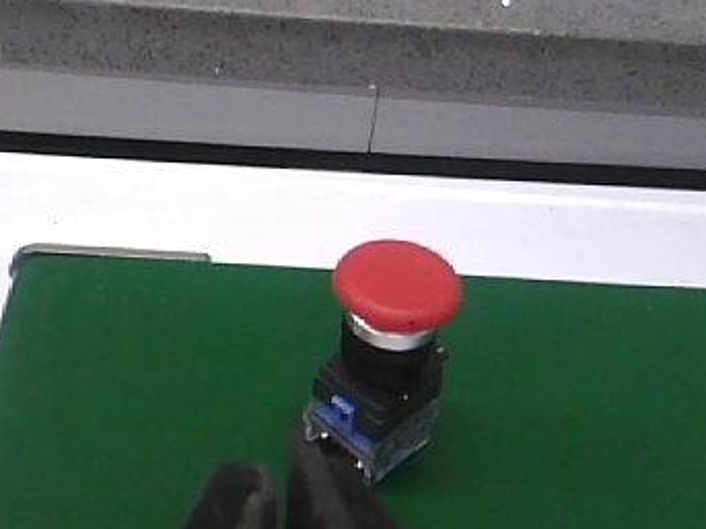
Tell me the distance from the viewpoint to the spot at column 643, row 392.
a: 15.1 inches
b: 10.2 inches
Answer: a
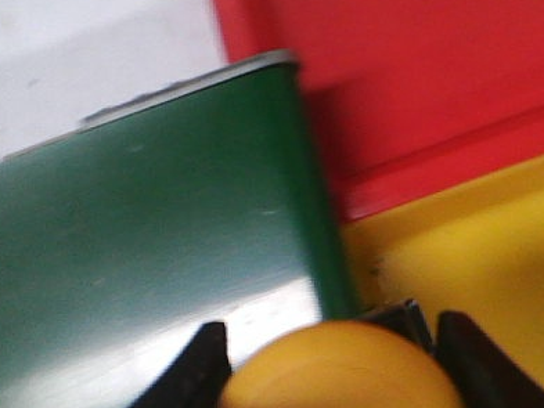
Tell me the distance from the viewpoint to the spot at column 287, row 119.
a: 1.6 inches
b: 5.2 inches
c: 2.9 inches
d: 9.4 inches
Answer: d
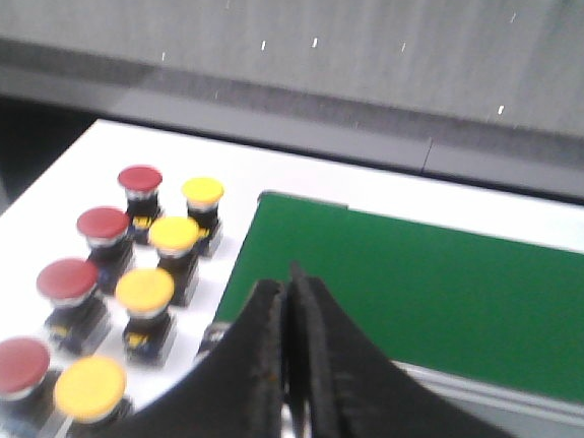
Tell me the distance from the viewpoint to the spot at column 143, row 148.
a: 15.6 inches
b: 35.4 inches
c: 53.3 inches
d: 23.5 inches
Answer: d
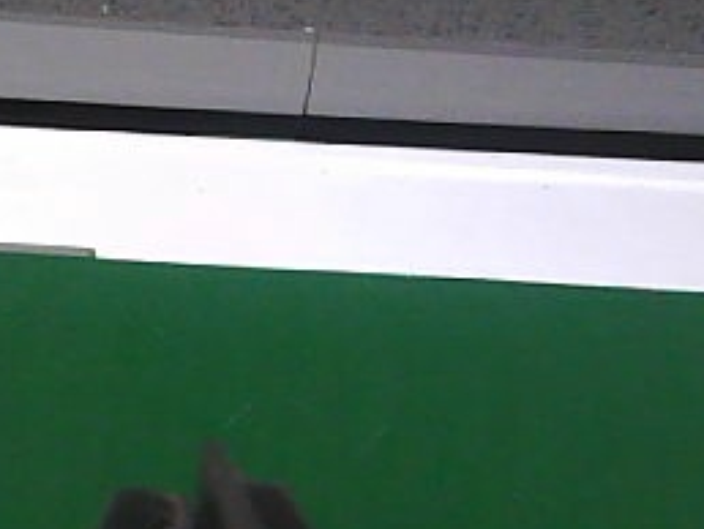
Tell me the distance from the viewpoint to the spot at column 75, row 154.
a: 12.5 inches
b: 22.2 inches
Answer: b
